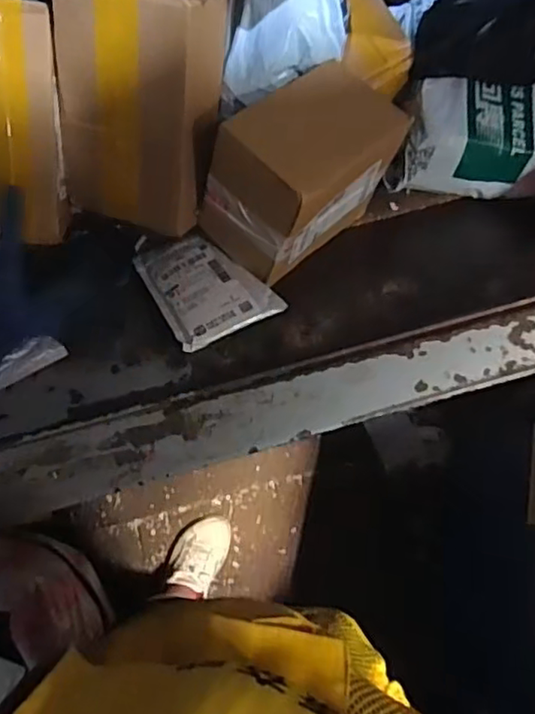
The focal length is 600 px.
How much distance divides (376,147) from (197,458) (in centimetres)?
34.9

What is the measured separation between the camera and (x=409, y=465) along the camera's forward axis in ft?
4.544

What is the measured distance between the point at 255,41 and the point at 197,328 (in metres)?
0.300

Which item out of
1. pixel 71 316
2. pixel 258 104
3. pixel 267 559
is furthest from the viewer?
pixel 267 559

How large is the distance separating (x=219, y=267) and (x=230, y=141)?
149mm

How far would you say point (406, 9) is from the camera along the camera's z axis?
2.318 ft

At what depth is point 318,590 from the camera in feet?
4.729

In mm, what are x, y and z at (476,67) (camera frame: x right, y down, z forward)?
(223, -311, 635)

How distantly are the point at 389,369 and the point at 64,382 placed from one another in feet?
1.022

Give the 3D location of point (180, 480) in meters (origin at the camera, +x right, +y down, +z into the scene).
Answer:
(-0.195, 0.264, 1.361)

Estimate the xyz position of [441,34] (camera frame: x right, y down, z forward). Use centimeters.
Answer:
(19.5, -36.2, 65.7)

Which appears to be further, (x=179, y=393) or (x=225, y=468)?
(x=225, y=468)

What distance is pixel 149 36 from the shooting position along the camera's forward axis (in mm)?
509

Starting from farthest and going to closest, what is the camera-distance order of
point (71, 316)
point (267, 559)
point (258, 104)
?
1. point (267, 559)
2. point (71, 316)
3. point (258, 104)

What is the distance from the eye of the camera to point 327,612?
1.888ft

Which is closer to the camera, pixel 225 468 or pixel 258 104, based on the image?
pixel 258 104

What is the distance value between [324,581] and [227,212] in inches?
41.88

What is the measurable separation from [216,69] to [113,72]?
0.339 feet

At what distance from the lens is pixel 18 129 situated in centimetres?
56.6

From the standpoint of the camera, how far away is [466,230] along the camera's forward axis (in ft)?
2.329

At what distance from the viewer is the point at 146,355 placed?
1.972ft

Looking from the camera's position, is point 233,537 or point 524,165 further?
point 233,537

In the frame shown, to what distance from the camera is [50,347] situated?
60.9cm
